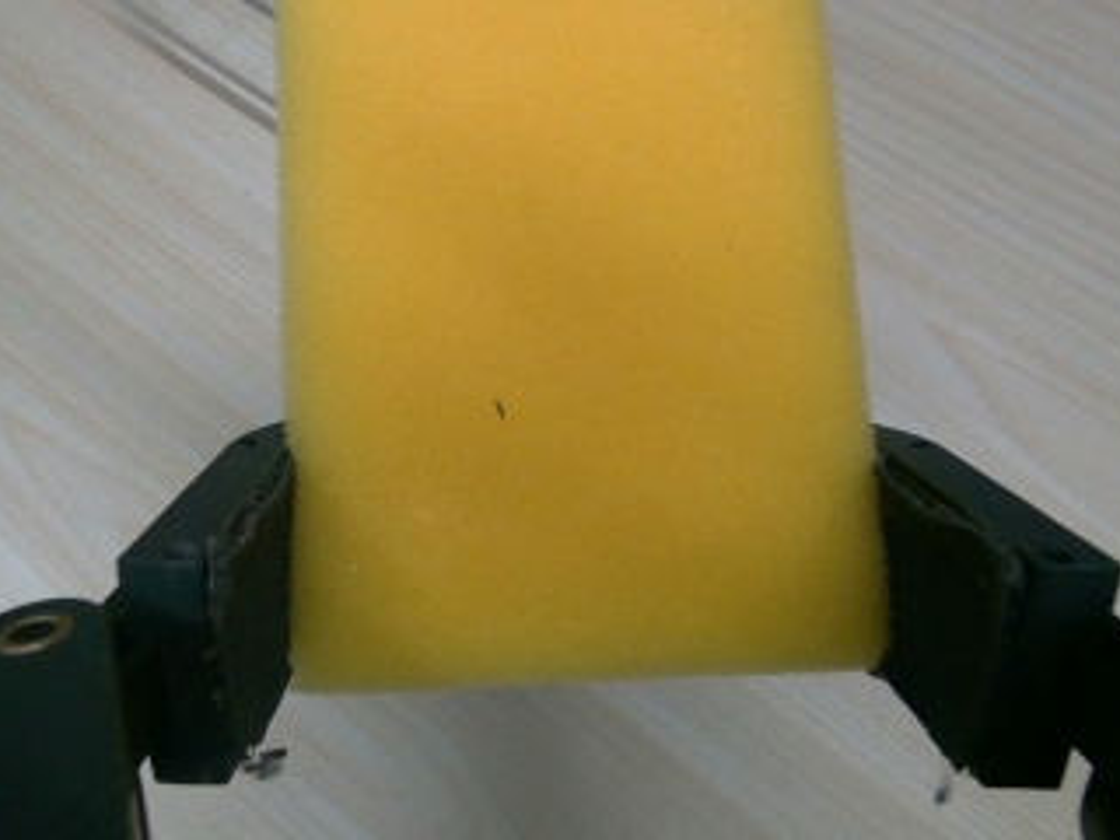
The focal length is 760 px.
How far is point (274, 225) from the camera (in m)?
0.240
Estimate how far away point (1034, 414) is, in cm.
22.4
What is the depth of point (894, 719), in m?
0.196
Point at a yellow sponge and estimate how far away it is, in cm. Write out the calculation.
Position in the image: (579, 435)
Opposite edges: (289, 346), (856, 329)
Size in the image = sqrt((856 - 289)^2 + (346 - 329)^2) = 567 px
Actual size: about 6.6 cm
Distance from the camera = focal length * actual size / size in the image = 760 * 6.6 / 567 = 8.8 cm
